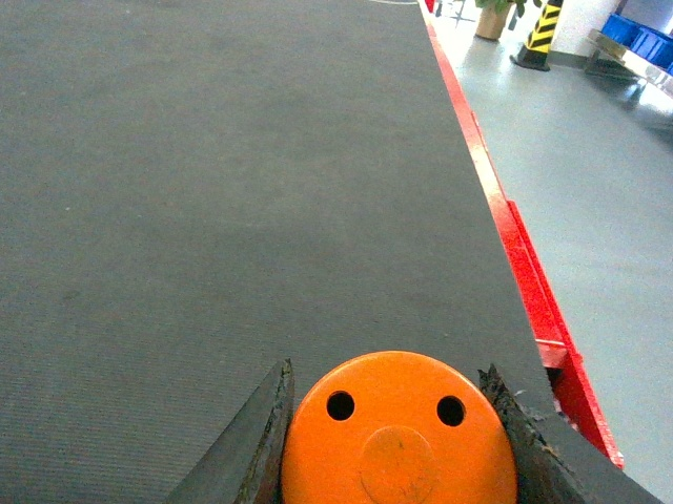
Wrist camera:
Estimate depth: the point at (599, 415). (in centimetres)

32.2 cm.

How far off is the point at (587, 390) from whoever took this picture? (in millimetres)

335 mm.

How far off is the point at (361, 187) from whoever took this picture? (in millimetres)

491 mm.

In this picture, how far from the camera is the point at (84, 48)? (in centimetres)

66.5 cm.

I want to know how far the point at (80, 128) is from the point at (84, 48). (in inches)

10.6 in.

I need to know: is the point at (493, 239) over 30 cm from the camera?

Yep.

